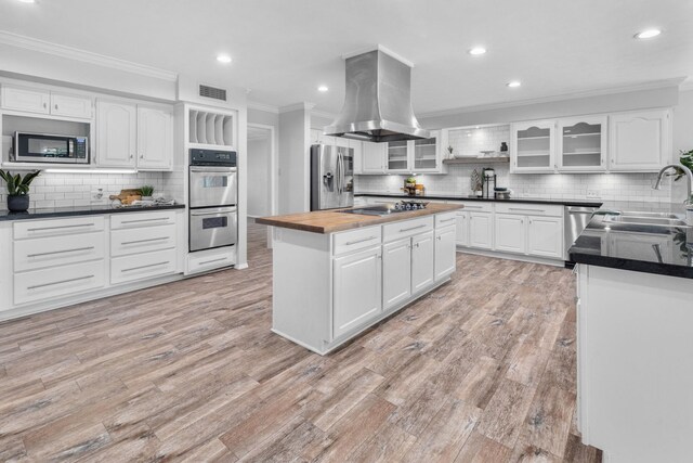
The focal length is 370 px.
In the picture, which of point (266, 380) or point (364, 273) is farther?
point (364, 273)

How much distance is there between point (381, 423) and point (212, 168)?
3.81 meters

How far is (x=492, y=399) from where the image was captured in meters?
2.07

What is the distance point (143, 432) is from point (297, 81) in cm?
409

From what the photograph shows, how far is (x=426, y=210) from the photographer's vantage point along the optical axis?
3.62 meters

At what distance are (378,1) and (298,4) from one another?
576 mm

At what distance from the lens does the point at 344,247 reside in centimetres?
264

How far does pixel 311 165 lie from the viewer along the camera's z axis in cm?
629

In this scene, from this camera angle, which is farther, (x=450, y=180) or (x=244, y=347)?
(x=450, y=180)

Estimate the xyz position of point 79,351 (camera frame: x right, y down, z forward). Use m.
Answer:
(-1.90, 0.85, 2.62)

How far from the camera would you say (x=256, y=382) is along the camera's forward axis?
2.24 m

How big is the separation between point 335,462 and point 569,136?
5509 mm

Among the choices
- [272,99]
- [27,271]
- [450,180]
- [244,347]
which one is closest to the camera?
[244,347]

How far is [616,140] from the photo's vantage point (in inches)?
195

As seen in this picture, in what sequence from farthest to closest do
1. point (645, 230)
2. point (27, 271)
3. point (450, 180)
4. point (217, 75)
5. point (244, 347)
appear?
point (450, 180), point (217, 75), point (27, 271), point (244, 347), point (645, 230)

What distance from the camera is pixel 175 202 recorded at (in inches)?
179

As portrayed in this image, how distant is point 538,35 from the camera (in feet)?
10.5

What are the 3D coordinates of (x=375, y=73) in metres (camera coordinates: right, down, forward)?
(0.27, -1.49, 3.48)

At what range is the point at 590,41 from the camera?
131 inches

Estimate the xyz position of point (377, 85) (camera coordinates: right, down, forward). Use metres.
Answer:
(0.29, -1.37, 3.46)

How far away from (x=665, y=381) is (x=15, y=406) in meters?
3.03

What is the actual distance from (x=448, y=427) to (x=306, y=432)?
2.30 feet
